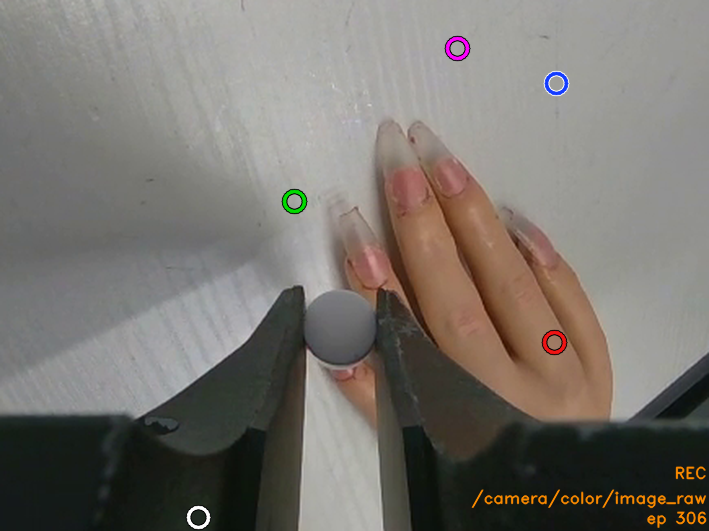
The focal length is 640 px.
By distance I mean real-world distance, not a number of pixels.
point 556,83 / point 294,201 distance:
9.4 cm
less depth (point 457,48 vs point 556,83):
point 457,48
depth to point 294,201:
16.0 cm
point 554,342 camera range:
20.4 cm
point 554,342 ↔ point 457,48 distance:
9.7 cm
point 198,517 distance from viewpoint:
5.1 cm
